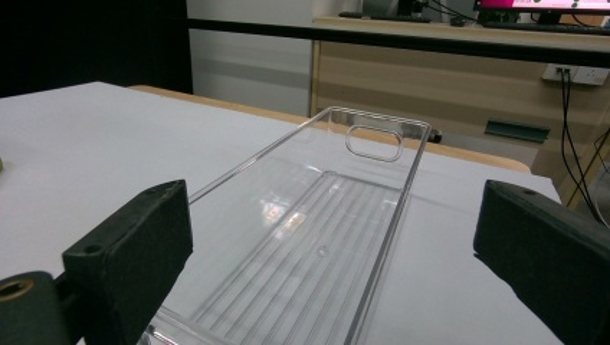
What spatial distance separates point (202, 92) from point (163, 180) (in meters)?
1.724

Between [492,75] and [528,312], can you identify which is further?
[492,75]

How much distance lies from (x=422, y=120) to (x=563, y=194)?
0.660m

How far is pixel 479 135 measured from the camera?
1.326m

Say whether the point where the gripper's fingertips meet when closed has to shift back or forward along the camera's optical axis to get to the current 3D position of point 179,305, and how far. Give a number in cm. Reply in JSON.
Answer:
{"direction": "forward", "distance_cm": 7.0}

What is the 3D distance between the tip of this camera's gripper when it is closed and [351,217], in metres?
0.165

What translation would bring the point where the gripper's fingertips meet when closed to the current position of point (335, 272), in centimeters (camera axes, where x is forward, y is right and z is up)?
(9.9, 1.3, -6.2)

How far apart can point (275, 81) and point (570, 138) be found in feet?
4.247

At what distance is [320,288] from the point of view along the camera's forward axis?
0.654ft

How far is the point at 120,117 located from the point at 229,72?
1358 mm

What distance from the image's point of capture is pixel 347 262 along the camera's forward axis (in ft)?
0.726

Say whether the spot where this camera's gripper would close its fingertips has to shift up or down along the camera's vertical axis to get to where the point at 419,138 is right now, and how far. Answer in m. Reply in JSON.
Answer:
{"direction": "up", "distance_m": 0.037}

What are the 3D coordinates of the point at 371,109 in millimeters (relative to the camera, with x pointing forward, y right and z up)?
(1499, 324, 298)

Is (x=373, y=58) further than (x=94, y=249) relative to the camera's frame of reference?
Yes

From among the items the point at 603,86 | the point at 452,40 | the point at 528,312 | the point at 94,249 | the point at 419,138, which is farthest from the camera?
the point at 603,86

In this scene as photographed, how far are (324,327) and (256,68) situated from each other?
1.630 meters

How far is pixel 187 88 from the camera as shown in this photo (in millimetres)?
1661

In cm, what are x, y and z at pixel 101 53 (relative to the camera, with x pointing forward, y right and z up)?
(133.1, -87.1, 50.8)

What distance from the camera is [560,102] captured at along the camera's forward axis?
45.23 inches

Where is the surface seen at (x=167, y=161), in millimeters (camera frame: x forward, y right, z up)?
(350, -153, 11)

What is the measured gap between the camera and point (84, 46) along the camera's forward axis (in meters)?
1.267

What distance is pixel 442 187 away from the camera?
326mm

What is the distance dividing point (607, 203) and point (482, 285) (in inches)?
62.37

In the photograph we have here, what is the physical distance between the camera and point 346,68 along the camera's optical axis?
4.820 feet

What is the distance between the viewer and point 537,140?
123.4 cm

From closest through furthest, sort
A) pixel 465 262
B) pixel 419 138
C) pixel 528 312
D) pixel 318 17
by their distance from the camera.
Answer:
pixel 528 312
pixel 465 262
pixel 419 138
pixel 318 17
